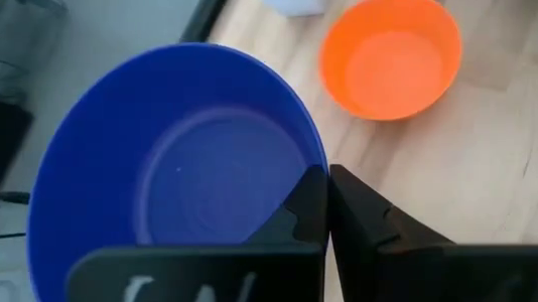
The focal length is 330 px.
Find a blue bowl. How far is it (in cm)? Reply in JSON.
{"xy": [185, 147], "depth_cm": 16.1}
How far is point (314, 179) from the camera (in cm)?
9.1
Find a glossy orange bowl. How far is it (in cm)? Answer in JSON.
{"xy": [391, 50], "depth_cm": 31.8}
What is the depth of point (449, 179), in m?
0.27
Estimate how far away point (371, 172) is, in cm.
30.0
